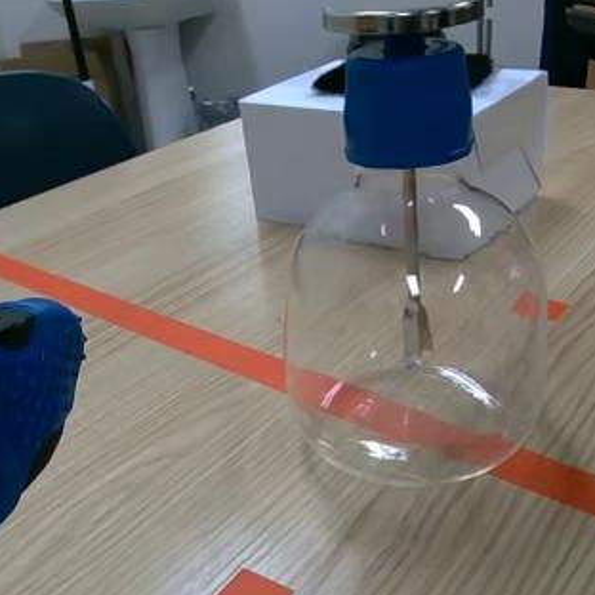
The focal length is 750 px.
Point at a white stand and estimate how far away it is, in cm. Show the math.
Pixel: (164, 102)
Edges: (138, 89), (187, 80)
Size in pixels = sqrt((187 - 138)^2 + (89 - 80)^2) = 50 px
Physical size: about 16.0 cm
Distance from the camera = focal length * physical size / size in pixels = 750 * 16.0 / 50 = 240.0 cm
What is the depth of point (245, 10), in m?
2.458
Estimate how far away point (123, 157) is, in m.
0.650
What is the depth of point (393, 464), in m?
0.249
